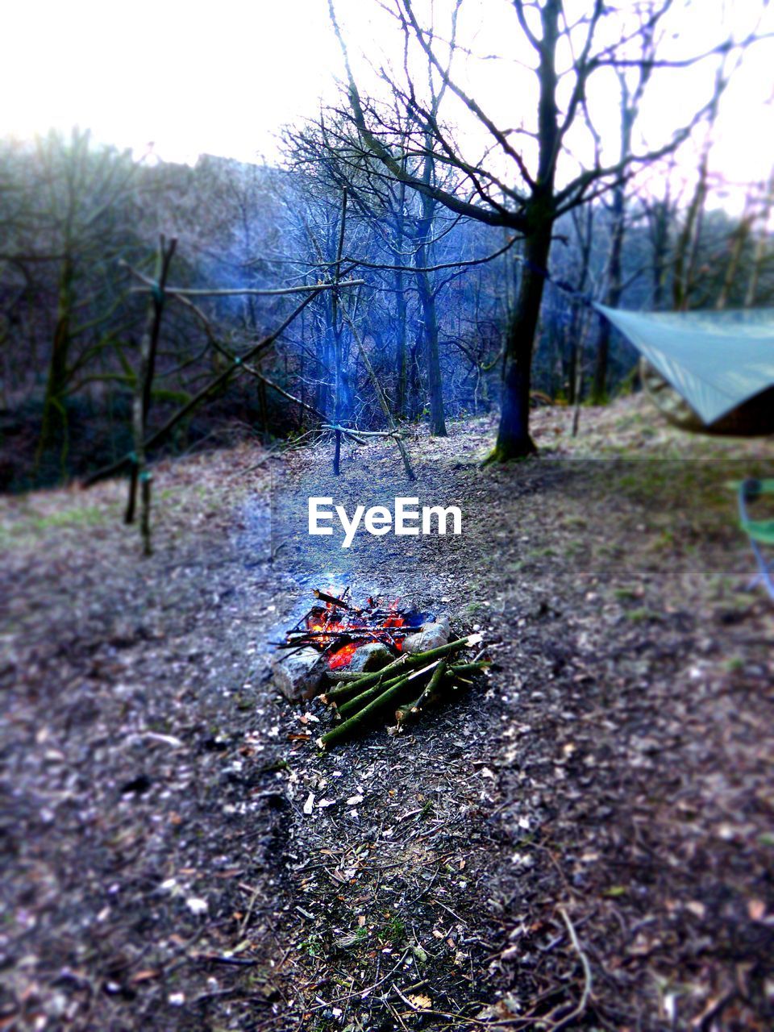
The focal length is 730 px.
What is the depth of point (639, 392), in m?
4.322
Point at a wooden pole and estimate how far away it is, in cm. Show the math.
Location: (146, 393)
Edge pixels: (146, 553), (161, 238)
Span in the image = √((161 − 146)² + (553 − 238)²) = 315 px
Physical span ≈ 200.0 cm
Distance = focal length × physical span ÷ span in the image = 730 × 200.0 ÷ 315 = 463.5 cm
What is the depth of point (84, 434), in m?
4.440
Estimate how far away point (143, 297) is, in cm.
452.8
